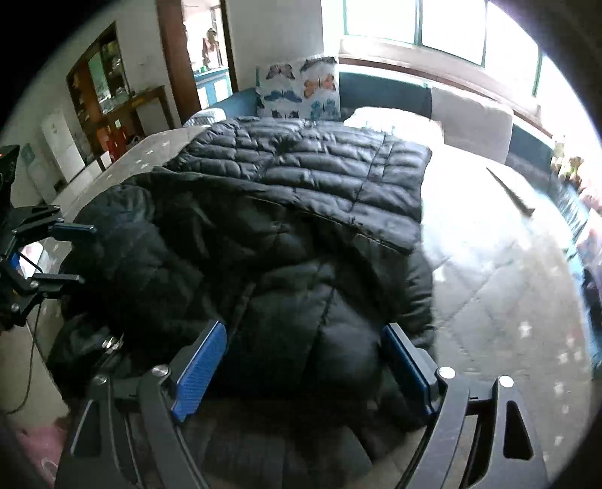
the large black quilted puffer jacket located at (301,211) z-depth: 0.160 m.
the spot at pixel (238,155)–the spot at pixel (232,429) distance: 0.335 m.
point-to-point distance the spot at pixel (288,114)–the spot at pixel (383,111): 0.644 m.
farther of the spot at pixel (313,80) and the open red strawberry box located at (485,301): No open red strawberry box visible.
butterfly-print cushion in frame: Yes.
